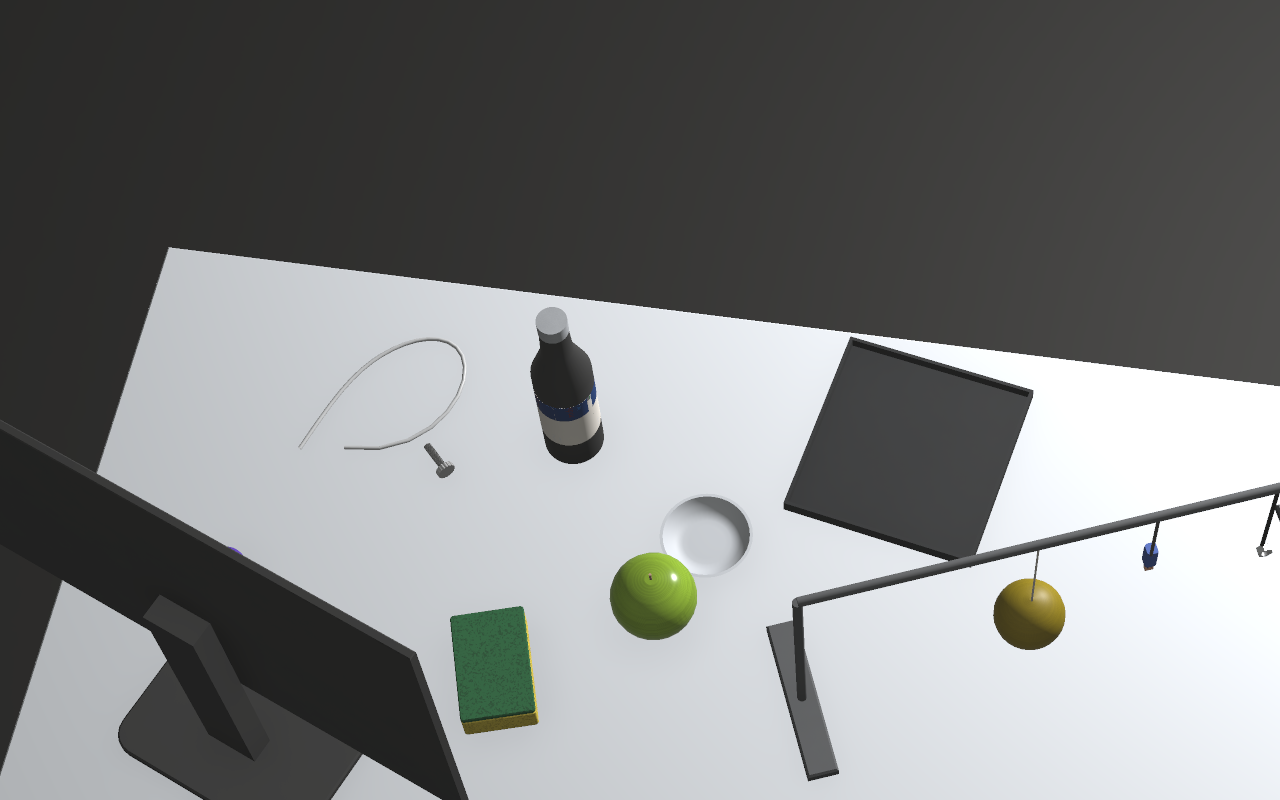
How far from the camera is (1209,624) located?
100.59 inches

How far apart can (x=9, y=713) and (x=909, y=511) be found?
1504mm

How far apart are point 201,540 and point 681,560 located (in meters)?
0.62

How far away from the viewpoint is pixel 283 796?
2.53m

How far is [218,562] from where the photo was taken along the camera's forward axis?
2153mm

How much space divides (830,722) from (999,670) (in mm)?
169

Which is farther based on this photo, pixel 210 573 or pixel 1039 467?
pixel 1039 467

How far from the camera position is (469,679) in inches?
100.13

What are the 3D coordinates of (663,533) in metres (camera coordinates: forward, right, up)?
(2.624, 0.023, -0.131)

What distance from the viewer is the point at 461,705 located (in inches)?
99.64

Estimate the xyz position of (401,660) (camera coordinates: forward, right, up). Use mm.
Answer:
(2086, -186, -203)

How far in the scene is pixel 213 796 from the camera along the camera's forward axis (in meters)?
2.53

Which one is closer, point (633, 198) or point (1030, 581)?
point (1030, 581)

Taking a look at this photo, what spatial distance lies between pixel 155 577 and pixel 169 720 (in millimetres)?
312

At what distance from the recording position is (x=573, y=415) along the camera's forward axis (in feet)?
8.54

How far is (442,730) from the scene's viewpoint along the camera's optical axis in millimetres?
2211

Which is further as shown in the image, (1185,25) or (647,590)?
(1185,25)

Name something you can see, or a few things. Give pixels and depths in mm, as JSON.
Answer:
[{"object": "tray", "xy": [909, 450], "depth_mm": 2666}, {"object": "bolt", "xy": [442, 465], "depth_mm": 2678}]
